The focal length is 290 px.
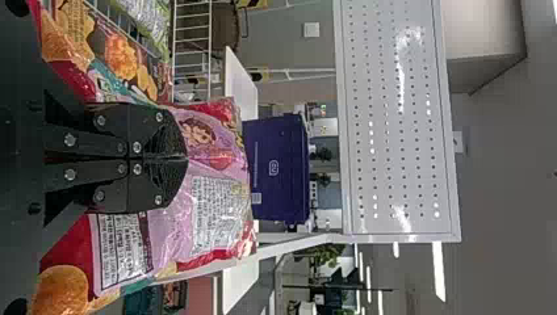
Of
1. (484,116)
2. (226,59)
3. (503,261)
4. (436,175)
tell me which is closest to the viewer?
(436,175)

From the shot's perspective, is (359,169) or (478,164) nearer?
(359,169)

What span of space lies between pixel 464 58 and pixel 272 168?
1.725 meters

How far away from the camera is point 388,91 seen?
0.507 m

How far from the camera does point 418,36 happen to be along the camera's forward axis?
1.683 feet

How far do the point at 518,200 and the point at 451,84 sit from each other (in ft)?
3.556

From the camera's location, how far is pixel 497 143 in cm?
233.6

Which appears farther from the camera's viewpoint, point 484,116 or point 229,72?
point 484,116

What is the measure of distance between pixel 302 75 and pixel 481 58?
1.318 m

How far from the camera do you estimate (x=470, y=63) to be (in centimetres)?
214.8

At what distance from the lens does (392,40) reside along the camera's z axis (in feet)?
1.699

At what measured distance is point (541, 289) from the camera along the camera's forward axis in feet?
6.206

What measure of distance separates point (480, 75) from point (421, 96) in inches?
93.75

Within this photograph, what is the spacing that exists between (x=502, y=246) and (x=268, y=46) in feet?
8.211

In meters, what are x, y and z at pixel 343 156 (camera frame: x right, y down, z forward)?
(0.107, 0.001, 0.503)

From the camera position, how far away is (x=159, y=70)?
0.495m

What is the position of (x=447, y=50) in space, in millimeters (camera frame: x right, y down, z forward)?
(1213, -781, 2086)

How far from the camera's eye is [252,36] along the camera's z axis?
2.391 meters

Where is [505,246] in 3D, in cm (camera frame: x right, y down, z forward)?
(176.8, 71.6, 224.6)

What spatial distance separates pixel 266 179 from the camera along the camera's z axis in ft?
4.552

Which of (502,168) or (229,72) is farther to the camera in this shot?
(502,168)

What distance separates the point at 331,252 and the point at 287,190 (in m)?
7.478

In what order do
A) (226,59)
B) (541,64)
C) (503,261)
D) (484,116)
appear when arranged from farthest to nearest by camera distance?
(484,116), (503,261), (541,64), (226,59)
